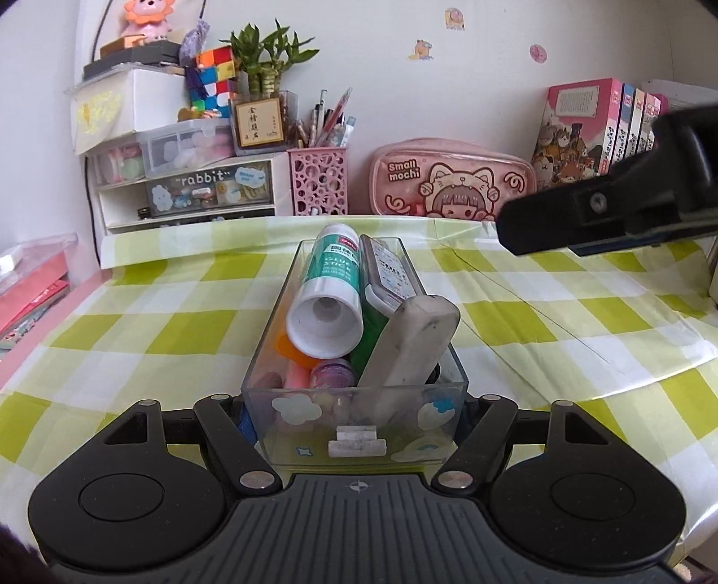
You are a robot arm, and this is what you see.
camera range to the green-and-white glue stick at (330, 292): 11.8 centimetres.
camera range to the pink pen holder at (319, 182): 39.1 centimetres.
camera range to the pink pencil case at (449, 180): 36.8 centimetres.
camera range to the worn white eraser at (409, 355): 9.8 centimetres.
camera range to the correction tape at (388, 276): 15.2 centimetres.
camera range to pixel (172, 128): 25.7 centimetres.
